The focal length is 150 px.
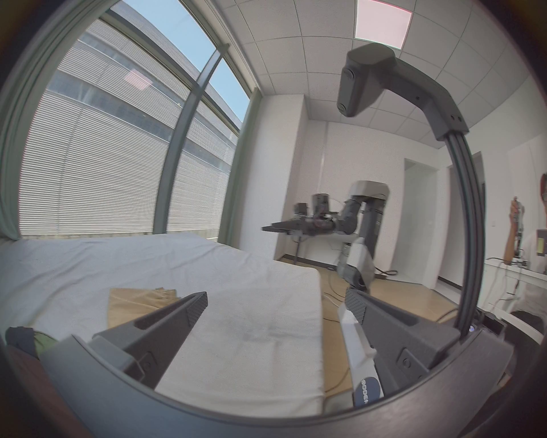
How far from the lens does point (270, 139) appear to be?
2.17 m

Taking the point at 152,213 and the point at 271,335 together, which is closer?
the point at 271,335

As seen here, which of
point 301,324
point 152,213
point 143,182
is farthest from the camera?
point 152,213

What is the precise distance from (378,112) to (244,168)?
253.5cm

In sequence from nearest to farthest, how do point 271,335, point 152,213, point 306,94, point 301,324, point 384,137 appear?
1. point 271,335
2. point 301,324
3. point 152,213
4. point 306,94
5. point 384,137

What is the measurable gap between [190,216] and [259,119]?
192.4 cm

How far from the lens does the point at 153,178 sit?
3.871 ft

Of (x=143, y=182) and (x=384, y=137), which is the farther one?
(x=384, y=137)

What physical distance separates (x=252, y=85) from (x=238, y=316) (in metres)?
3.21

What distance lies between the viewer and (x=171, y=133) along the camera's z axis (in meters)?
1.23

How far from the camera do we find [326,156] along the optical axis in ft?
8.59

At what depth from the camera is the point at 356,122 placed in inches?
92.52

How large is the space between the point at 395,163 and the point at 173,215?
373.9 cm

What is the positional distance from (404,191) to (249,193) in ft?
9.59

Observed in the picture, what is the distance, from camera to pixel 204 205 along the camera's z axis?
1875mm

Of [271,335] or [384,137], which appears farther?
[384,137]

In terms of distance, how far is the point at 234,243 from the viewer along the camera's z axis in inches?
88.97

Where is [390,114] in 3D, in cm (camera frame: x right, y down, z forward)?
(202.1, -180.9, 177.4)

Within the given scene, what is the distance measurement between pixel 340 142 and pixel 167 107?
283.4 cm

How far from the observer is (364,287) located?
410mm

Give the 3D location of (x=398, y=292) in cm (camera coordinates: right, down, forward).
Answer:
(209.0, 121.4, 183.2)

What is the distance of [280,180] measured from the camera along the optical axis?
214.0cm

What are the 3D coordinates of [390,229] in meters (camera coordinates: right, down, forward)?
(2.214, 0.191, 2.343)
